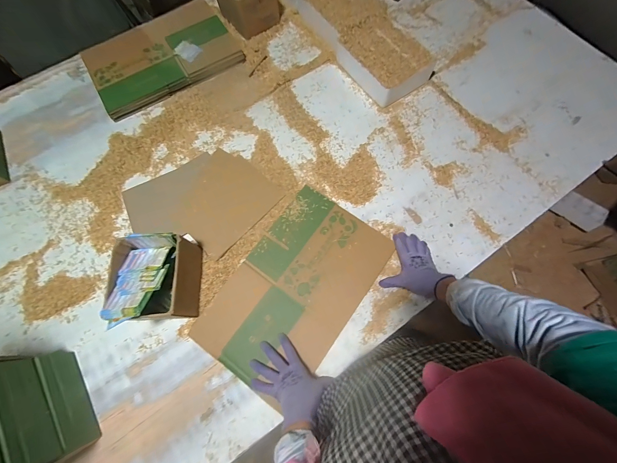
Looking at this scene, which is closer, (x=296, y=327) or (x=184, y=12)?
(x=296, y=327)

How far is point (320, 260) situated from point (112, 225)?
551mm

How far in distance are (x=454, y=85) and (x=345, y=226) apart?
1.948 ft

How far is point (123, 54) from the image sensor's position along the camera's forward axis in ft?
2.83

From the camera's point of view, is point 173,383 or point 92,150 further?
point 92,150

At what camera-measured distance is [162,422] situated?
1.933 ft

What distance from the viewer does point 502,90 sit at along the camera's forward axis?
0.82 m

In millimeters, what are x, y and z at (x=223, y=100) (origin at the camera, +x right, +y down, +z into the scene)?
(-253, -393, 826)

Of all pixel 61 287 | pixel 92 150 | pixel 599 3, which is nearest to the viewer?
pixel 61 287

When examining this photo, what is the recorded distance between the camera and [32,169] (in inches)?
30.95

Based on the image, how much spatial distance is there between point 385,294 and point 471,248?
9.72 inches

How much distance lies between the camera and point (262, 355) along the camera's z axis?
60.5 centimetres

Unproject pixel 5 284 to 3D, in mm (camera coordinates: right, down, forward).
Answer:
(-739, 129, 687)

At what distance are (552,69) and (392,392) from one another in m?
1.09

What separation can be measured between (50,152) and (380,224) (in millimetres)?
944

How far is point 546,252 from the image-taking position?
1.39m

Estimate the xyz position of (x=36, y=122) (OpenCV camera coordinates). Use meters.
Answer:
(-0.806, -0.324, 0.829)

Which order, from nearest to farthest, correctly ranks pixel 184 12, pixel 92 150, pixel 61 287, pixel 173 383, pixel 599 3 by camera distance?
pixel 173 383 < pixel 61 287 < pixel 92 150 < pixel 184 12 < pixel 599 3

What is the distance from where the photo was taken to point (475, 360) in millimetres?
277

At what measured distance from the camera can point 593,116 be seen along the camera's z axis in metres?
0.78

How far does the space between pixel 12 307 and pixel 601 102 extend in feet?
5.39

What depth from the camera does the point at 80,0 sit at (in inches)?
31.87
